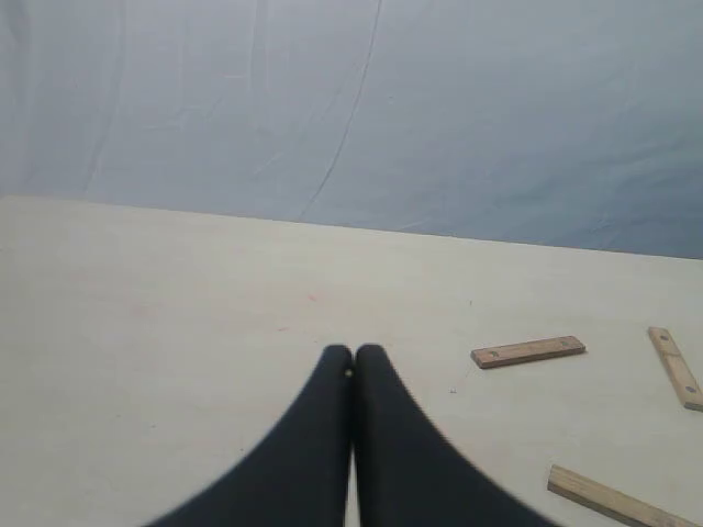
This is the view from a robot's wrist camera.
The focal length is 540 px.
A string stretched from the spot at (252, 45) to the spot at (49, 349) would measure 46.8 cm.
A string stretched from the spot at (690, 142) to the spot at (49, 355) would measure 84.7 cm.
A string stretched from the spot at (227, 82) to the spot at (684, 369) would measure 62.9 cm.
